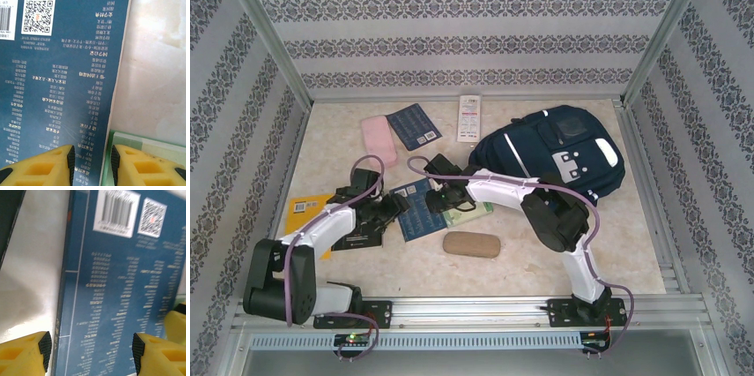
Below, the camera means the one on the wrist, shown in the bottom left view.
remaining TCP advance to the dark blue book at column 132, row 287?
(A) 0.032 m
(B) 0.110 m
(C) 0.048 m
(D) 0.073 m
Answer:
(C) 0.048 m
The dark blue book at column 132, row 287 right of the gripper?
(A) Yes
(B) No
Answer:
(A) Yes
